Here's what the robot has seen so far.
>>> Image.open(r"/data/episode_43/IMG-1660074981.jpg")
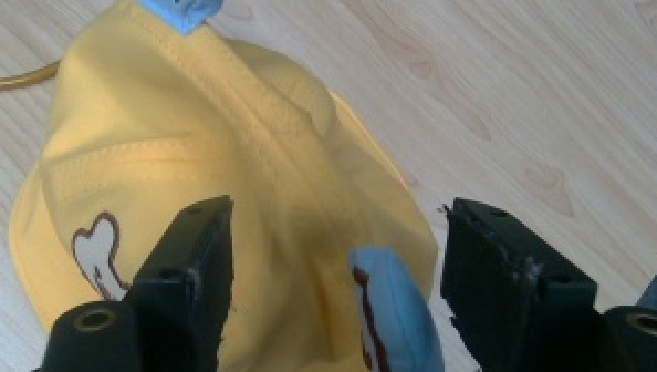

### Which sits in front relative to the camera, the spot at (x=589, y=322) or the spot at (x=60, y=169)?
The spot at (x=589, y=322) is nearer.

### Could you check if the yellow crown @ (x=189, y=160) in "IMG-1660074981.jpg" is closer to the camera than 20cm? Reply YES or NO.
YES

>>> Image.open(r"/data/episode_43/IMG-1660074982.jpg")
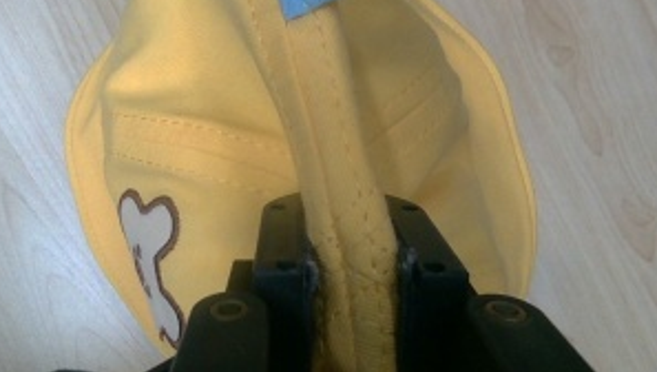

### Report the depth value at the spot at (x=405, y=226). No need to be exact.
The depth is 9cm.

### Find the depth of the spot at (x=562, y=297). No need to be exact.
28cm from the camera.

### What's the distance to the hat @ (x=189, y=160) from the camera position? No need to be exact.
About 13cm.

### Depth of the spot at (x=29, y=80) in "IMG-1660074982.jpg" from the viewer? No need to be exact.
That's 22cm.

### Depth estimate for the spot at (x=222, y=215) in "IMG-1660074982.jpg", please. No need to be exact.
That's 12cm.

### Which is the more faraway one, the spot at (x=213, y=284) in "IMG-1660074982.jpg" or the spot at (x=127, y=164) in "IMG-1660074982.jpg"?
The spot at (x=127, y=164) in "IMG-1660074982.jpg" is farther.

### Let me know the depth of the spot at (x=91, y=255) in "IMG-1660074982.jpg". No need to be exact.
22cm.

